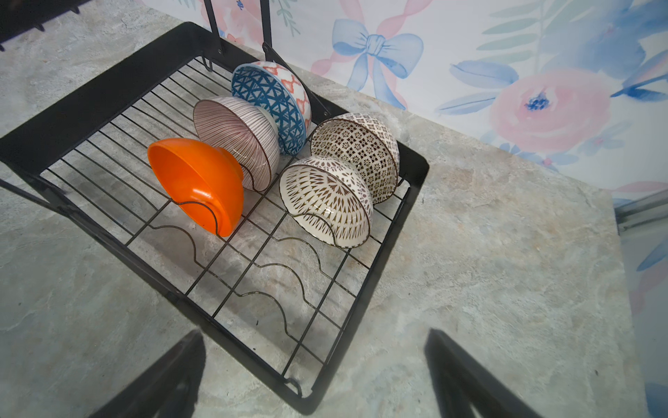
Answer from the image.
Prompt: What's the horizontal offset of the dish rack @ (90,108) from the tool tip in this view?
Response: 11.1 inches left

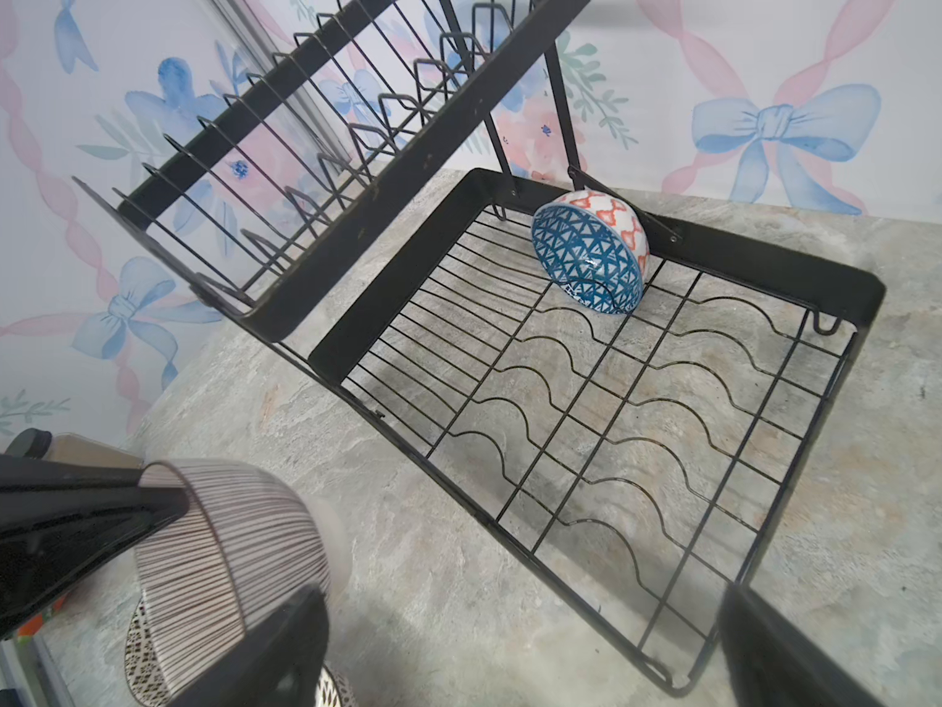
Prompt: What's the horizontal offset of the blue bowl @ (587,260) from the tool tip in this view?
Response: 2.5 inches right

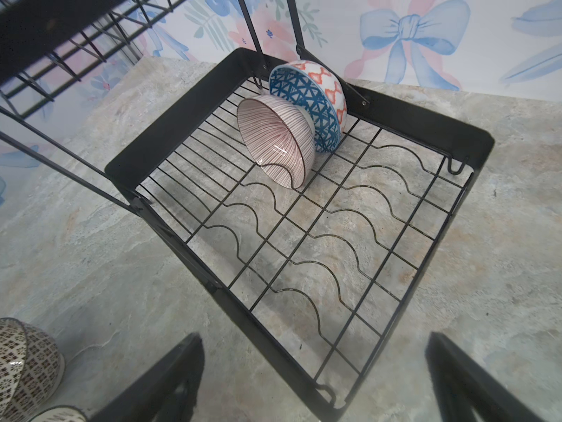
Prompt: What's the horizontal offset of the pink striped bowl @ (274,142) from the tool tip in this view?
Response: 2.1 inches left

